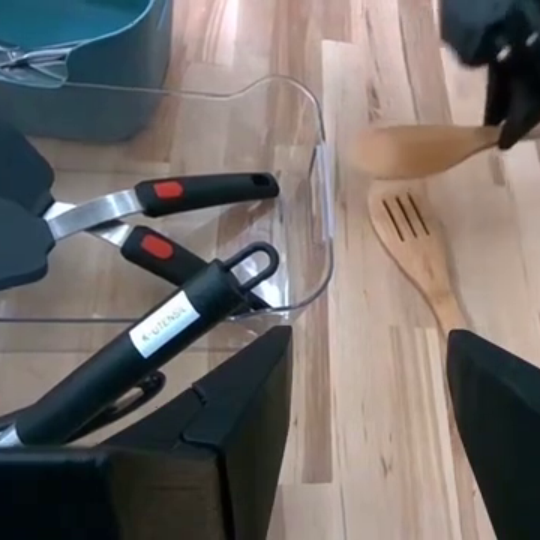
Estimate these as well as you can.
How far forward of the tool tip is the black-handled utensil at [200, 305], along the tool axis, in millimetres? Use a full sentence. In the pointing direction, the distance still to close between the jaws and the black-handled utensil at [200, 305] is 66 millimetres.
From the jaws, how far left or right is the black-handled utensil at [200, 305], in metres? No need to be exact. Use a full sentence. The off-center distance of the black-handled utensil at [200, 305] from the gripper centerline is 0.06 metres left.
